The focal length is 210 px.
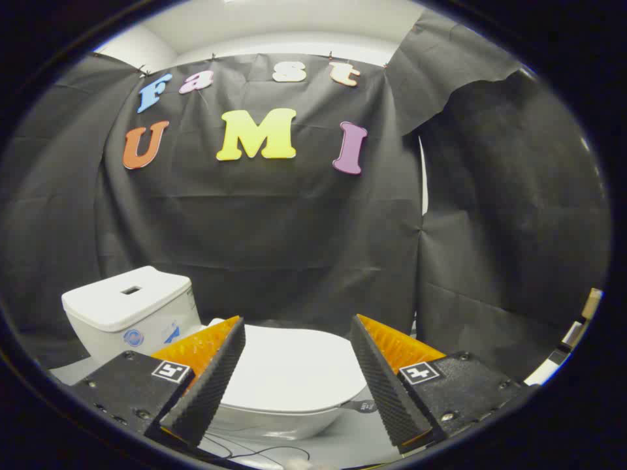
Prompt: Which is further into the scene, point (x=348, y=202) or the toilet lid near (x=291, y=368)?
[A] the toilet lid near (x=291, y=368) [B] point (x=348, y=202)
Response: [B]

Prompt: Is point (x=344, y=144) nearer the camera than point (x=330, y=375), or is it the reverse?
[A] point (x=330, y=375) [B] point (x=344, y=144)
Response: [A]

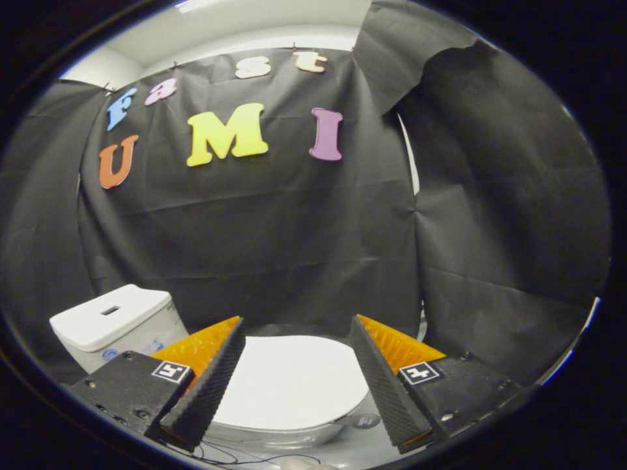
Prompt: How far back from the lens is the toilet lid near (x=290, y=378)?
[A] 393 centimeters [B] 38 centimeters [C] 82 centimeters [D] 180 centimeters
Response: [B]

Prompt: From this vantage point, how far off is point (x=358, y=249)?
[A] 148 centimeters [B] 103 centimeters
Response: [B]

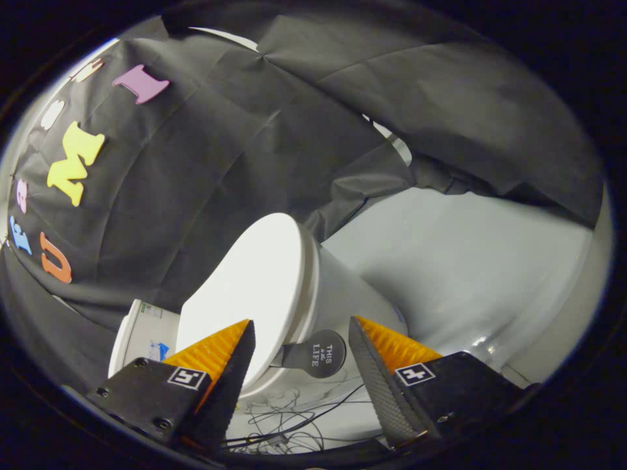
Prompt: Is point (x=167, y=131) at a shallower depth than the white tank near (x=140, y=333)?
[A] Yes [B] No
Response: [B]

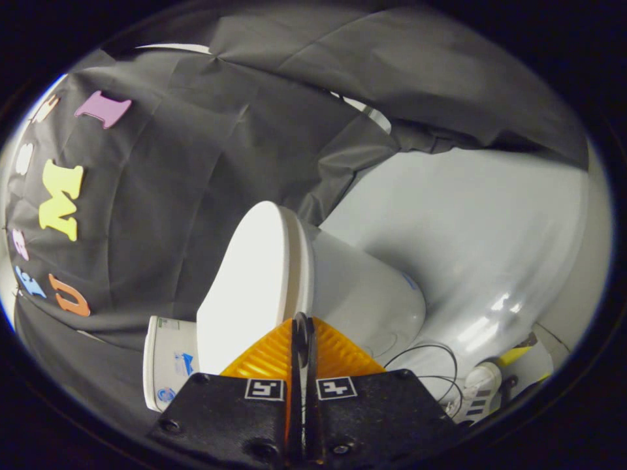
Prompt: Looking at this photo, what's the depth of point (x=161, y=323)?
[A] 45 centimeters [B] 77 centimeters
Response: [A]

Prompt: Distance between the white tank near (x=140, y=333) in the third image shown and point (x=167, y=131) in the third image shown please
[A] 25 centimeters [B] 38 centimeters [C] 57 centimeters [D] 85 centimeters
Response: [D]

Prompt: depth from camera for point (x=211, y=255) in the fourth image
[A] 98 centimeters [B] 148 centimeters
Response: [A]

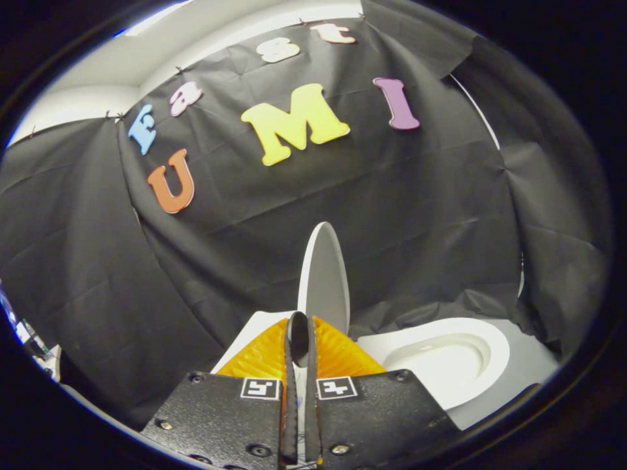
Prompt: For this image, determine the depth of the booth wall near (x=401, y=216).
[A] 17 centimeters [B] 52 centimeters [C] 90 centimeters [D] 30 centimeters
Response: [C]

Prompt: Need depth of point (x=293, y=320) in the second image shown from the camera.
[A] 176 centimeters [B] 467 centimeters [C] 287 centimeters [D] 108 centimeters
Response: [D]

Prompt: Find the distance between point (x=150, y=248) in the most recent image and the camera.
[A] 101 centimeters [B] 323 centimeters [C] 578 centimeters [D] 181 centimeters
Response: [A]

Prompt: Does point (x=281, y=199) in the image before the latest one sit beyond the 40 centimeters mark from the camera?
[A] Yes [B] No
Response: [A]

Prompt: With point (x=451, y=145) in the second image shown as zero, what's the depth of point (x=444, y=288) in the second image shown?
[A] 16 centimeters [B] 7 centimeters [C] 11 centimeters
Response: [A]

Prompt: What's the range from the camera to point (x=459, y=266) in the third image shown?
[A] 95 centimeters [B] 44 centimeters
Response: [B]

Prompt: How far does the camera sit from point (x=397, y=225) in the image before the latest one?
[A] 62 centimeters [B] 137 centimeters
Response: [A]

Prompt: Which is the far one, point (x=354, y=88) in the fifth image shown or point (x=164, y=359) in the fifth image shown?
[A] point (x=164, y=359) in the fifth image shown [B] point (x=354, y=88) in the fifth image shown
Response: [A]

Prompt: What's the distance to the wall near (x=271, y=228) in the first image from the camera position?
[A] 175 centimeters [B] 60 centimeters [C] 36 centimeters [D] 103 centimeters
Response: [D]

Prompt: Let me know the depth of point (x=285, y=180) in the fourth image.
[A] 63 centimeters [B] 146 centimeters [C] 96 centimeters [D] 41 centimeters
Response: [C]

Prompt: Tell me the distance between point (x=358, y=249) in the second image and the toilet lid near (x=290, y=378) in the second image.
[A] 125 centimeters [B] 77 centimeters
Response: [B]

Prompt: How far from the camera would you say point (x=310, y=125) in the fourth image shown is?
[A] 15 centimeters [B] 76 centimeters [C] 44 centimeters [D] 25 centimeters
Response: [B]

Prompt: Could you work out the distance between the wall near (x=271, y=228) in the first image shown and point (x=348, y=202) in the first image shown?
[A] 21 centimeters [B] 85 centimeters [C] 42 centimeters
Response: [C]

